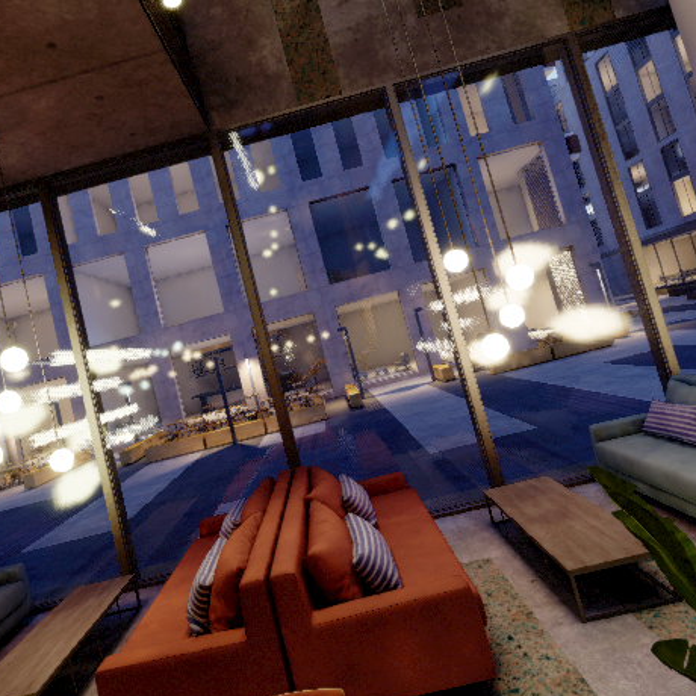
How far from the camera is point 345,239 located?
98.7ft

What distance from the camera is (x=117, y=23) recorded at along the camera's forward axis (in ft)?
10.4

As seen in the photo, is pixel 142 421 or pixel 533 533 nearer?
pixel 533 533

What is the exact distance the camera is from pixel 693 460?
13.3 ft

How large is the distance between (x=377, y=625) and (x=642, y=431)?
3.49 m

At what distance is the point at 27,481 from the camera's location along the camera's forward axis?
1651cm

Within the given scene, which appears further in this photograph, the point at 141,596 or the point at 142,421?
the point at 142,421

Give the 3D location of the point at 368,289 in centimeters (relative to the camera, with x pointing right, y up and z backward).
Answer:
(82, 274, -2220)

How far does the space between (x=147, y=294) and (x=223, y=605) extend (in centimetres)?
2107

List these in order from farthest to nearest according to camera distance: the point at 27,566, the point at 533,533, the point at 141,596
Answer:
1. the point at 27,566
2. the point at 141,596
3. the point at 533,533

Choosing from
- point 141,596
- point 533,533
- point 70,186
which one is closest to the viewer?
point 533,533

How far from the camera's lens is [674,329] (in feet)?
58.4

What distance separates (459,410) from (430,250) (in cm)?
799

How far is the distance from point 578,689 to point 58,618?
3.89 metres

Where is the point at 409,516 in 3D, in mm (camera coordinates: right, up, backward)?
(476, -1373, -4188)

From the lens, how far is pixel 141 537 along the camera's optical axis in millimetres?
8135

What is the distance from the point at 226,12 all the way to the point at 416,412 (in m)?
10.7

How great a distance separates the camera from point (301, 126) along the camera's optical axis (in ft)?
18.4

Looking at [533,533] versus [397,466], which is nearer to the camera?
[533,533]

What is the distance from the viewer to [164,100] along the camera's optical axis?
4.24 meters

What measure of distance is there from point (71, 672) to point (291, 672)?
75.3 inches

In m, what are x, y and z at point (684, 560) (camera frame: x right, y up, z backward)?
(0.97, -0.61, -1.58)

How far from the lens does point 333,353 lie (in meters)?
22.1
